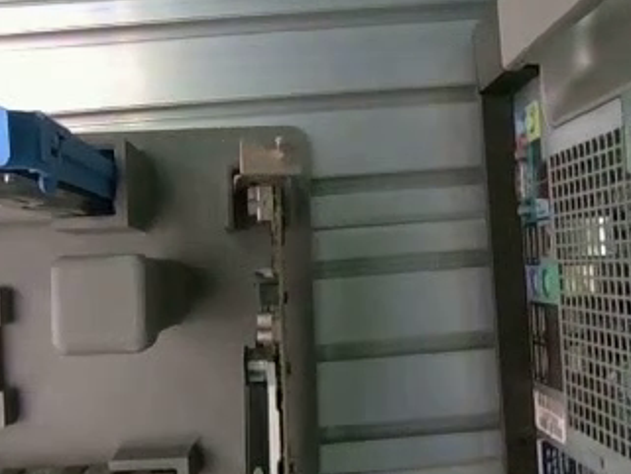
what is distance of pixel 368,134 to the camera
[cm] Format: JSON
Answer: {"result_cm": 37.4}
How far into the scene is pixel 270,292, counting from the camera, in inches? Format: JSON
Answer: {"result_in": 11.5}
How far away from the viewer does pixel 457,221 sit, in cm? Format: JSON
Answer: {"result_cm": 37.3}
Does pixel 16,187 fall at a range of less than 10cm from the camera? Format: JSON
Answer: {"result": false}
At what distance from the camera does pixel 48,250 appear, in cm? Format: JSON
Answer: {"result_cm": 36.0}
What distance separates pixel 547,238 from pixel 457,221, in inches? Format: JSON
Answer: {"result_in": 2.2}
